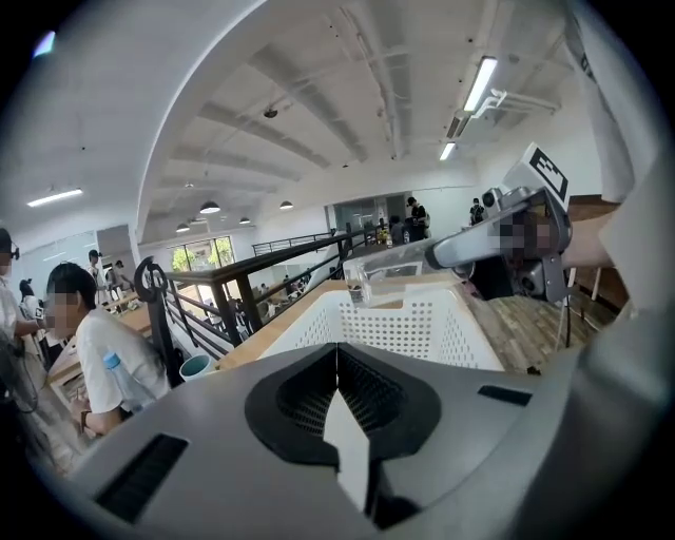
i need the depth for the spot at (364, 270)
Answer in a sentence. From the lens, the spot at (364, 270) is about 16.5 cm away.
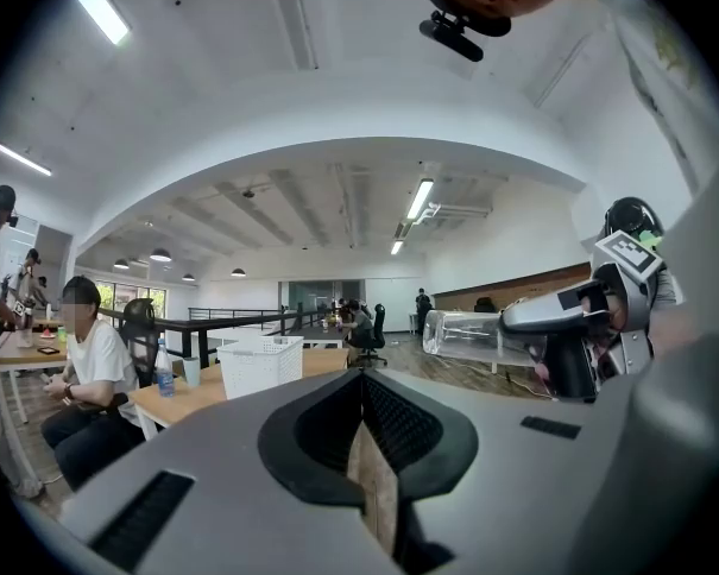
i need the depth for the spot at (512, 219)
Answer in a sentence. From the lens, the spot at (512, 219) is about 228.8 cm away.
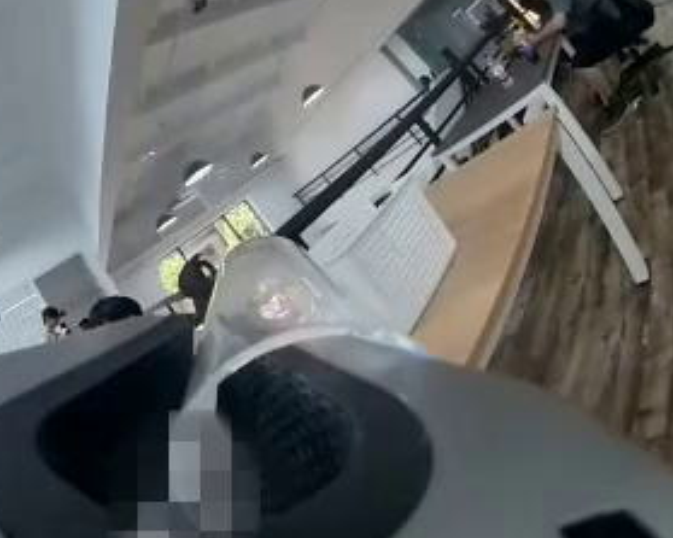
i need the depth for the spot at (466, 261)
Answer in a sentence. From the lens, the spot at (466, 261) is about 84.4 cm away.
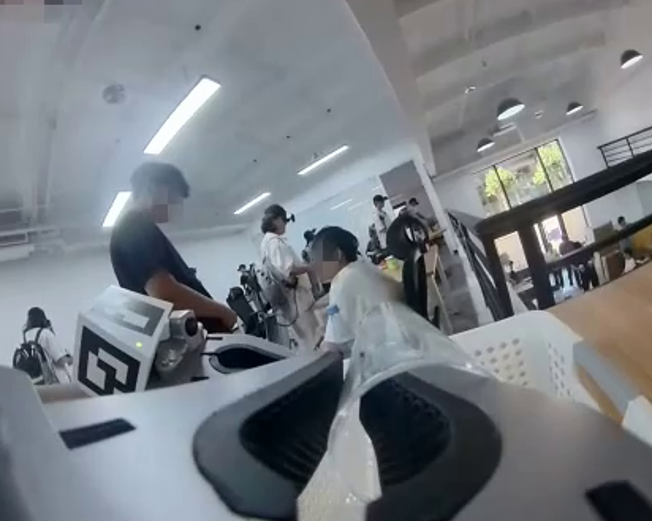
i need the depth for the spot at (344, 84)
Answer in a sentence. From the lens, the spot at (344, 84) is about 341.2 cm away.
